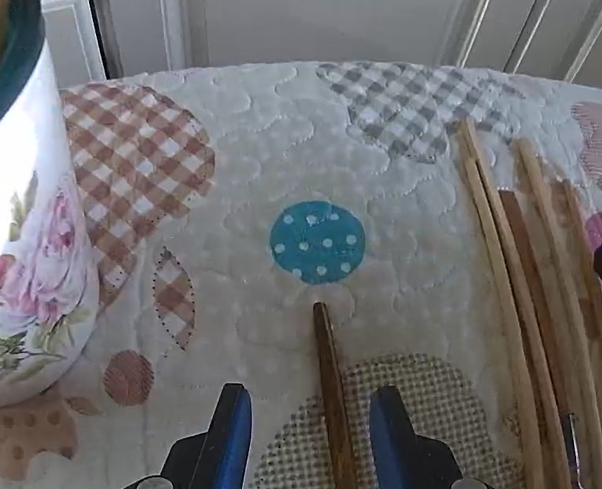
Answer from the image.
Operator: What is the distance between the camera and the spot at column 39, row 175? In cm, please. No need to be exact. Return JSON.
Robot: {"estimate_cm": 11}
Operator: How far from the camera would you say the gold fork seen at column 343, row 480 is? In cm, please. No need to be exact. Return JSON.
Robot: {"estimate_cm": 15}
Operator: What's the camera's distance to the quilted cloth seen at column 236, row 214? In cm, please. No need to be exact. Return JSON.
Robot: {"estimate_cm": 21}
